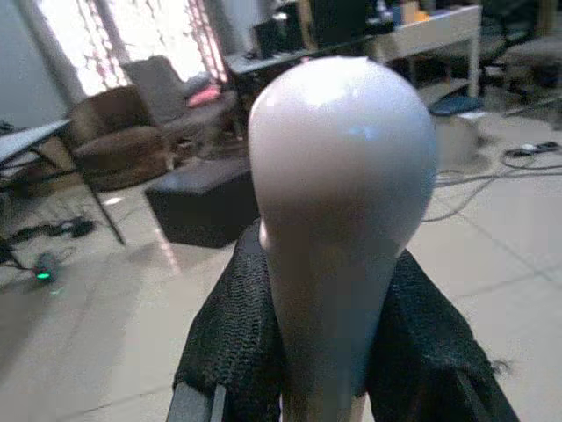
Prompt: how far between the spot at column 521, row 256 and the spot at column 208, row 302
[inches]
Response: 48.6 inches.

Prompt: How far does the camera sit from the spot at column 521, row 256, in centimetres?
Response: 106.1 centimetres.

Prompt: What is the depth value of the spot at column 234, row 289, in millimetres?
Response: 63 millimetres.

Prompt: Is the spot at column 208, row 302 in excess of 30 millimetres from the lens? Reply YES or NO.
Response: YES.

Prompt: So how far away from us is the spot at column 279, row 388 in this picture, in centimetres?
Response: 6.1 centimetres.

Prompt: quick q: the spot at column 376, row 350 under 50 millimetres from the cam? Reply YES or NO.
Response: NO.

